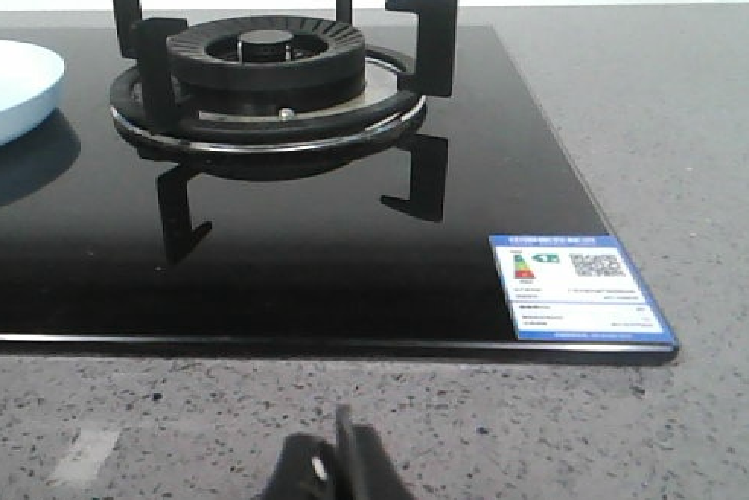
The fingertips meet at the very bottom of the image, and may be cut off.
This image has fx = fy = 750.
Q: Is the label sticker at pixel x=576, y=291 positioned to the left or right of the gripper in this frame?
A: From what I can see, right.
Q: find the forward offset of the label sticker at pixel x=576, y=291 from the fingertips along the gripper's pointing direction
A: 13.4 centimetres ahead.
